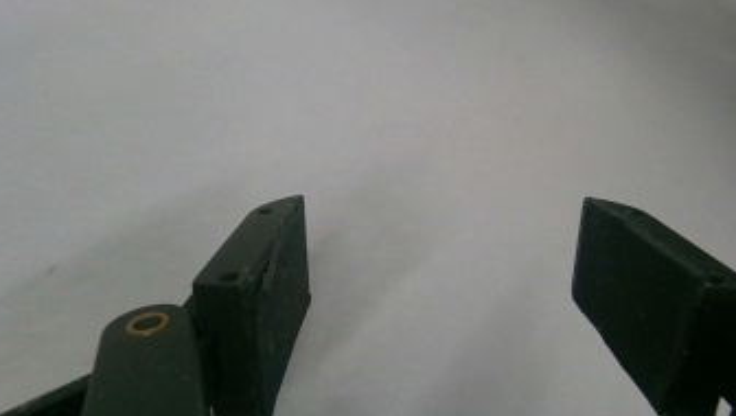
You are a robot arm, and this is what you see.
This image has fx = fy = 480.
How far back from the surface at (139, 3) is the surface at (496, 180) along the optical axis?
~2.5 centimeters
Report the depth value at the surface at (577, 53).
~21.5 centimeters
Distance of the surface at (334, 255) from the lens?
~13.5 centimeters
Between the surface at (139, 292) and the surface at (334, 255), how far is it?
~5.0 centimeters
